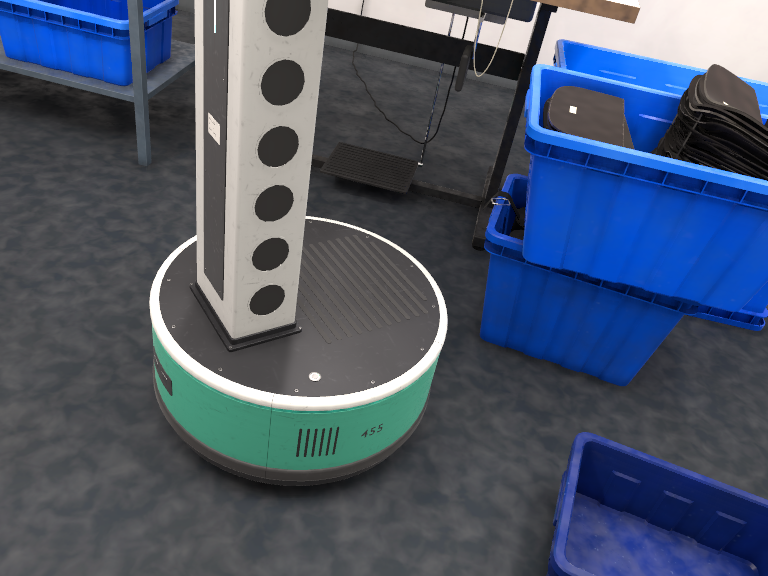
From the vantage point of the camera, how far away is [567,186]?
1.34 m

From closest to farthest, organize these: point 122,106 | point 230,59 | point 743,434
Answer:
point 230,59, point 743,434, point 122,106

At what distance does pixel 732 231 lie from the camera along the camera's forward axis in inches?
52.36

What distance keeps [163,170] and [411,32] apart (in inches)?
34.14

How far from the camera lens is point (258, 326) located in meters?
1.20

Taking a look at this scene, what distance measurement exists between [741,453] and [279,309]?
1119mm

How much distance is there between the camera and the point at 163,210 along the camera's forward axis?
6.430 feet

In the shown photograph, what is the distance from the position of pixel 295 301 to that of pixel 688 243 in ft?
2.57

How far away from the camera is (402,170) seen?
7.235 ft

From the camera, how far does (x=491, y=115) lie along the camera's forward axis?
2.89 metres

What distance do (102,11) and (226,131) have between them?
1.58 metres

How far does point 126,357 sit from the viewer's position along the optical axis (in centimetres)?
149.9

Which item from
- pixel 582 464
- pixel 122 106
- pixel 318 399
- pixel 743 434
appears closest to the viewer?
pixel 318 399

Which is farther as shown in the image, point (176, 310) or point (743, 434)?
point (743, 434)

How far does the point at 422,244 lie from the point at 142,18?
999 mm

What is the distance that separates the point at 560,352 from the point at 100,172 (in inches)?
56.56

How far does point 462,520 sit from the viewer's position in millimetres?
1309

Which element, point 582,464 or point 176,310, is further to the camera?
point 582,464

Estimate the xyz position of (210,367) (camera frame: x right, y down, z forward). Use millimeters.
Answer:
(-291, 133, 1148)

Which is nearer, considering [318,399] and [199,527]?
[318,399]

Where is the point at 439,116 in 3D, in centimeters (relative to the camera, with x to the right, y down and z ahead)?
(22.6, -70.0, 279.2)

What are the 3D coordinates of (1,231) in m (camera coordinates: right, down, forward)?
(-0.990, -0.146, 1.771)

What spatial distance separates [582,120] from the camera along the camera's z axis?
4.628 ft
